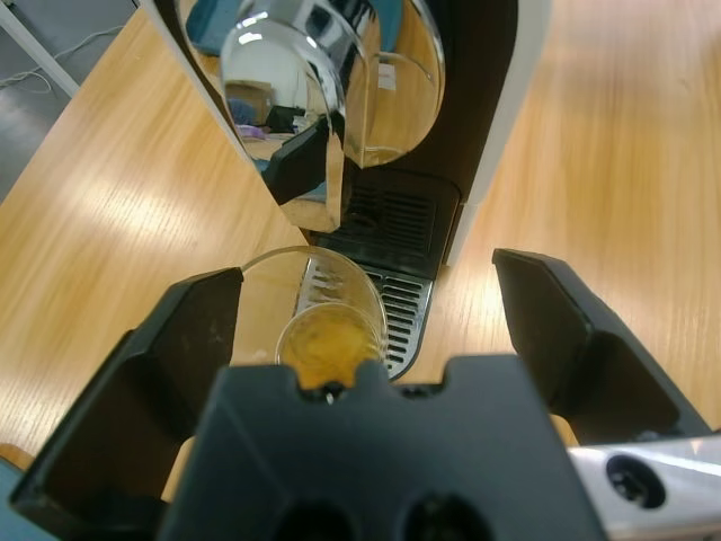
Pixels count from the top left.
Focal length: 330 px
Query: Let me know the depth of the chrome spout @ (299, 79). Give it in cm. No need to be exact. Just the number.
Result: 7
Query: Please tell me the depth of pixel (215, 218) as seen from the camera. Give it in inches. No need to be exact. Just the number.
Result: 11
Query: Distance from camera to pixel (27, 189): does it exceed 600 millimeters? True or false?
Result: false
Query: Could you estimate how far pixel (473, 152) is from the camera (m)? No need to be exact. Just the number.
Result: 0.10
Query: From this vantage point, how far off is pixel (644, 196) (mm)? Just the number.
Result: 244
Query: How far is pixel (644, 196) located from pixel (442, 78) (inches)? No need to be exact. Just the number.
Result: 10
